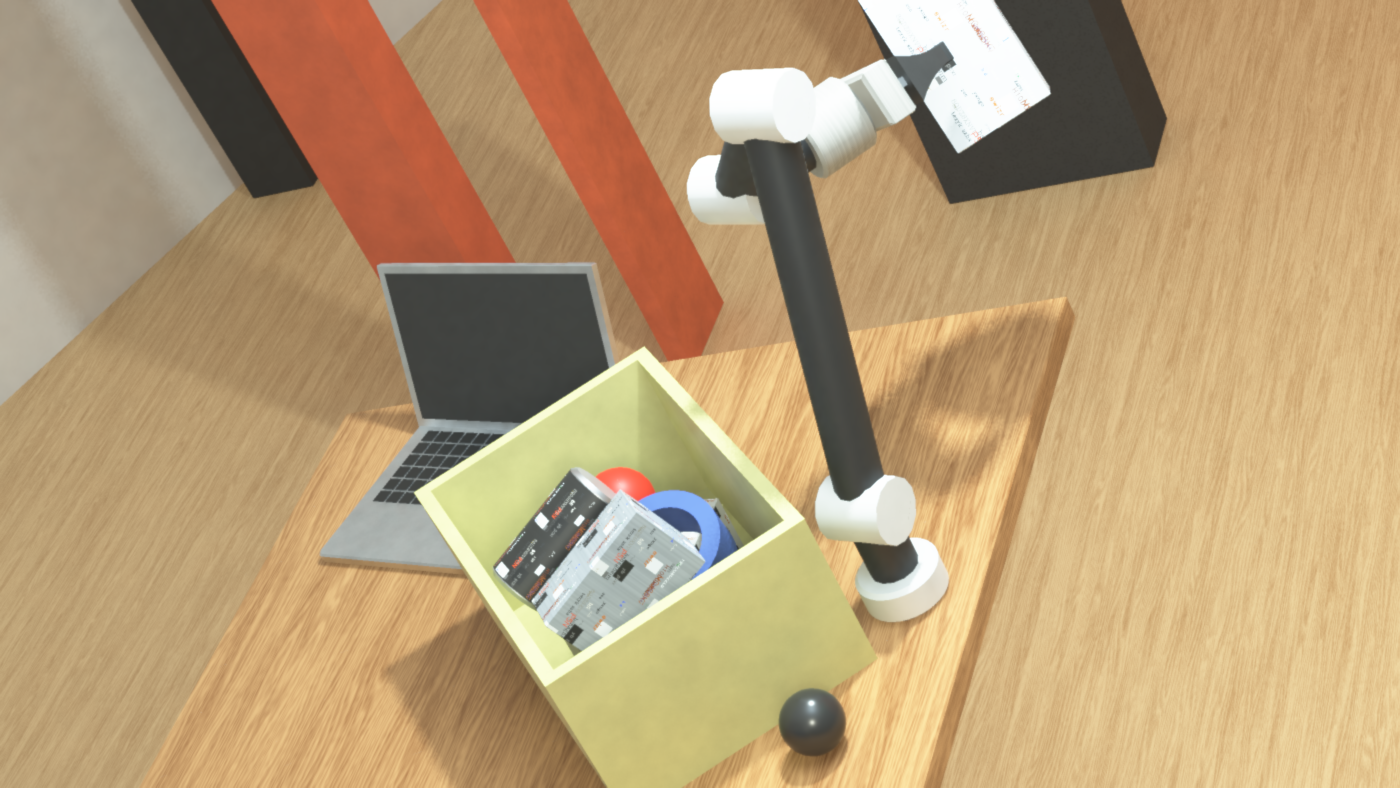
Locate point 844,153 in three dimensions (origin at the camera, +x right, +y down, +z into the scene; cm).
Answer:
(12.7, -21.1, 246.7)

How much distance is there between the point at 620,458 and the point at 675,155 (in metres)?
2.540

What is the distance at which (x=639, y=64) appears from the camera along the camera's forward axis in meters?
5.558

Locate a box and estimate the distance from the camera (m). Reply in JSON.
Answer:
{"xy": [615, 573], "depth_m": 2.405}

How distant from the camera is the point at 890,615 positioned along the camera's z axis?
2484 mm

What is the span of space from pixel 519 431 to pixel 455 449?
34.2 cm

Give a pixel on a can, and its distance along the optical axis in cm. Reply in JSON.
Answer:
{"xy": [551, 534], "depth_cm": 249.1}

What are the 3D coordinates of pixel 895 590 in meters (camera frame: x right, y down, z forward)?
(0.172, 0.173, 2.471)

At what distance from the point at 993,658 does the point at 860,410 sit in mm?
1414

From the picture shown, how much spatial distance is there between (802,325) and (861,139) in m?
0.197

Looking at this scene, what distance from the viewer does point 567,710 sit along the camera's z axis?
2362 millimetres

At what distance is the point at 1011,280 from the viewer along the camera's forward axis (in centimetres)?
443.3

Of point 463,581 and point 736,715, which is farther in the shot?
point 463,581

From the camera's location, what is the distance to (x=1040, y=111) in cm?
450.0

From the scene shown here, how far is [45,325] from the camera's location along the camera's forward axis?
18.408ft

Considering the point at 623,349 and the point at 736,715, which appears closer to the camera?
the point at 736,715

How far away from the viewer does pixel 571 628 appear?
94.84 inches

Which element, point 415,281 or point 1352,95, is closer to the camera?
point 415,281

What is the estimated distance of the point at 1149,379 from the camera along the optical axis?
4089mm
